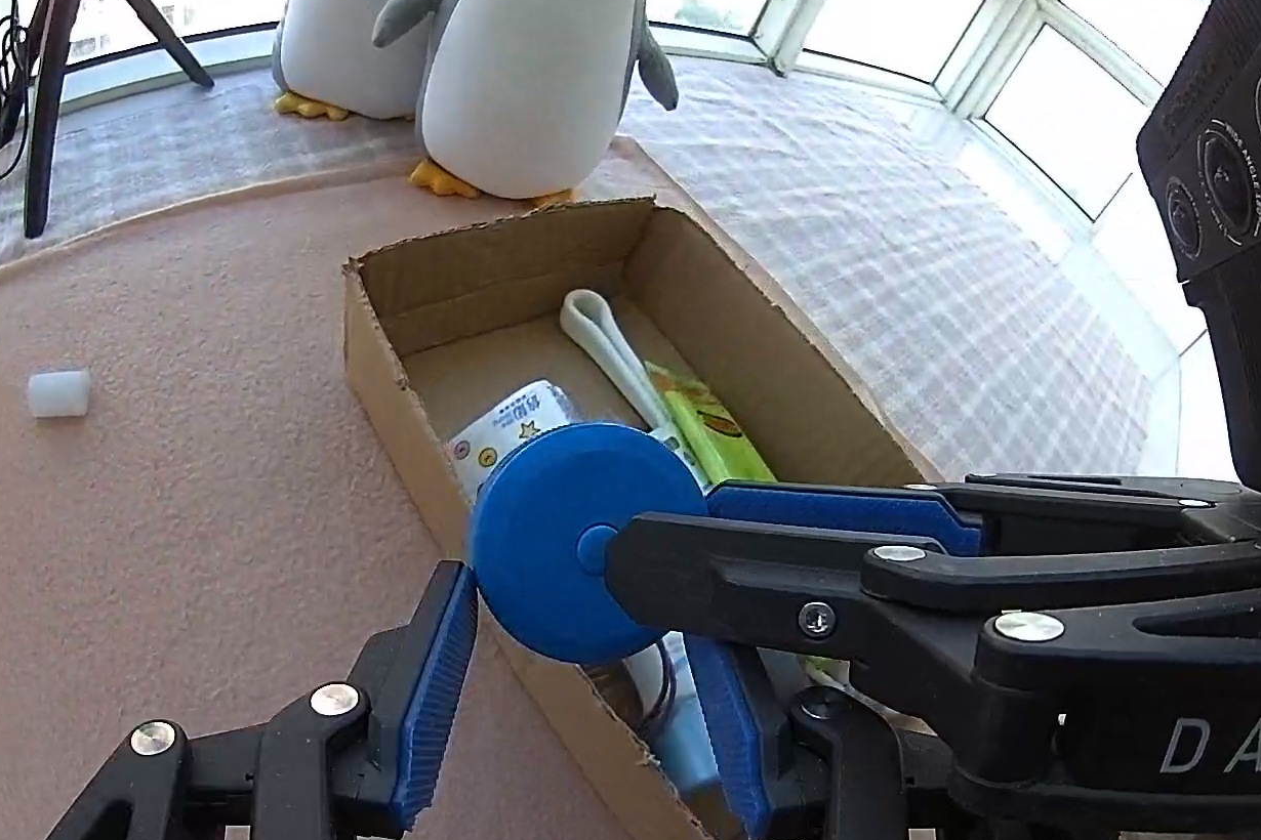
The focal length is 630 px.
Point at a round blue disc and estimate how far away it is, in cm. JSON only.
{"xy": [568, 536], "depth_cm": 11.9}
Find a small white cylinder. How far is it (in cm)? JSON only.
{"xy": [60, 392], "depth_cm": 20.5}
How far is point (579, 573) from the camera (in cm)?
11.9
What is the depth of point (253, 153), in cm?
34.7
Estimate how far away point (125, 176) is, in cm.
30.3
